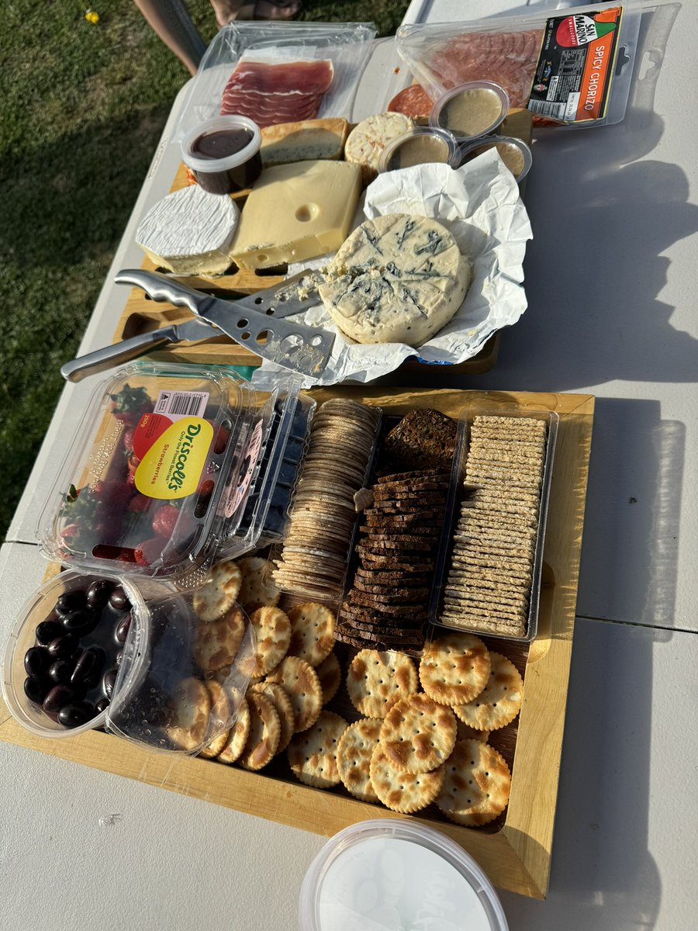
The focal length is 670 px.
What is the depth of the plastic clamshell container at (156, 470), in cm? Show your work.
Edge pixels: (170, 364), (115, 572)
Physical span across the line of sight: about 15.5 cm
Apparent span = sqrt((170 - 115)^2 + (572 - 364)^2) = 215 px
Depth = focal length * physical span / apparent span = 670 * 15.5 / 215 = 48.3 cm
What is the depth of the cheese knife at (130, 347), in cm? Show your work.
Edge pixels: (61, 375), (213, 327)
Physical span across the line of sight: about 13.6 cm
Apparent span = sqrt((213 - 61)^2 + (375 - 327)^2) = 159 px
Depth = focal length * physical span / apparent span = 670 * 13.6 / 159 = 57.3 cm
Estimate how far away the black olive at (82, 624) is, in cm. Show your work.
Edge pixels: (62, 622), (98, 622)
Physical span across the line of sight: about 2.6 cm
Apparent span = 98 - 62 = 36 px
Depth = focal length * physical span / apparent span = 670 * 2.6 / 36 = 48.4 cm
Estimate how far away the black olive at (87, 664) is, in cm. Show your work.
Edge pixels: (96, 647), (81, 686)
Physical span across the line of sight: about 3.0 cm
Apparent span = sqrt((96 - 81)^2 + (686 - 647)^2) = 42 px
Depth = focal length * physical span / apparent span = 670 * 3.0 / 42 = 47.9 cm
